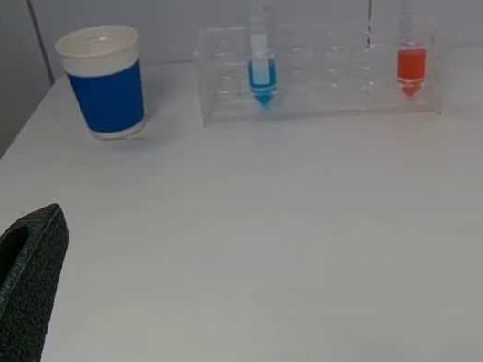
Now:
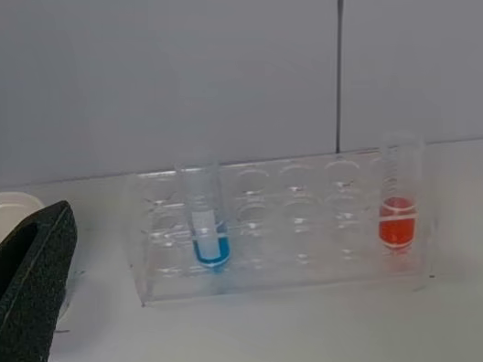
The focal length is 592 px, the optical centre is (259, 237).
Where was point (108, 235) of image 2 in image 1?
[175, 87]
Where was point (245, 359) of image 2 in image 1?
[285, 151]
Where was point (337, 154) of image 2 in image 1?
[370, 37]
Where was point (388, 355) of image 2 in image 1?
[402, 150]
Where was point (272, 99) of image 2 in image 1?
out of view
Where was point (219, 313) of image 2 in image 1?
[265, 127]
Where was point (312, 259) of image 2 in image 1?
[344, 97]
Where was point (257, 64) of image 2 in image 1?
out of view
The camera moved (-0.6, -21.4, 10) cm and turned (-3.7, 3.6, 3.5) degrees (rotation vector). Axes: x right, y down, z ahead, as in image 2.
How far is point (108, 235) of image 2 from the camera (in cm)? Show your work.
Match in image 1: (175, 87)
Lens distortion: small
With the camera's turn undone = (175, 87) rotated by (3.7, -3.6, -3.5) degrees = (124, 50)
Shift in y = 50 − 235 = -185 px
Pixels from centre = 50 − 237 = -187 px
Depth = (focal length × move down − pixels from centre × move ahead) ÷ shift = (592 × (-21.4) − (-187) × 10) ÷ (-185) = (-12668.8 − (-1870)) ÷ (-185) = -10798.8 ÷ (-185) = 58.4 cm
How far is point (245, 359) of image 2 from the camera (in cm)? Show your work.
Match in image 1: (285, 151)
Lens distortion: small
With the camera's turn undone = (285, 151) rotated by (3.7, -3.6, -3.5) degrees = (241, 111)
Shift in y = 111 − 359 = -248 px
Pixels from centre = 111 − 237 = -126 px
Depth = (focal length × move down − pixels from centre × move ahead) ÷ shift = (592 × (-21.4) − (-126) × 10) ÷ (-248) = (-12668.8 − (-1260)) ÷ (-248) = -11408.8 ÷ (-248) = 46.0 cm
